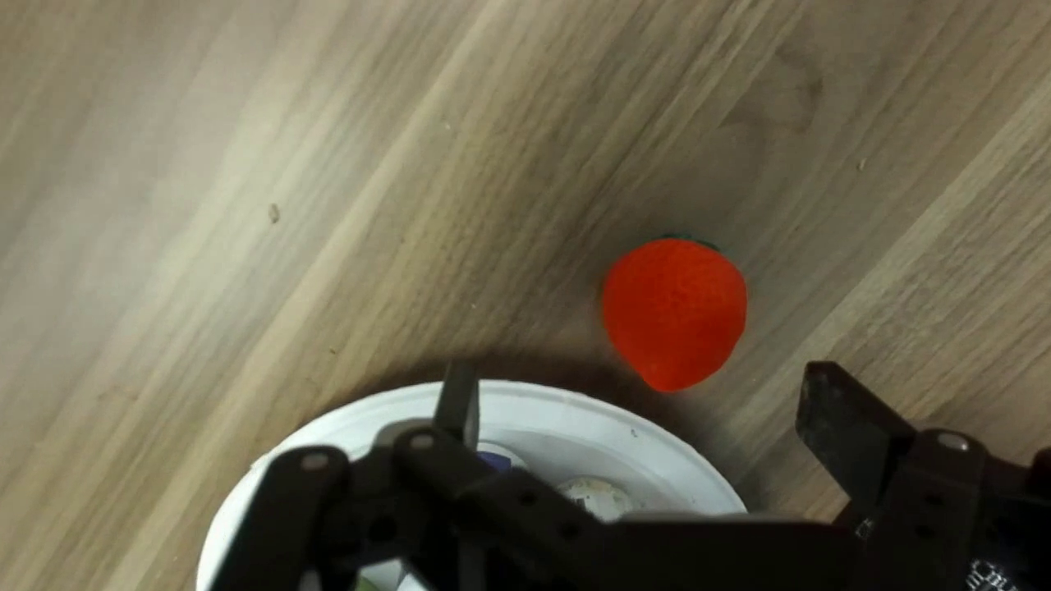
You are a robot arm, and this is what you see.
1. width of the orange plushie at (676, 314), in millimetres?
Just about 44 mm.
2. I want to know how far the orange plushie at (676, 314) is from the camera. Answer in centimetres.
That's 17.2 cm.
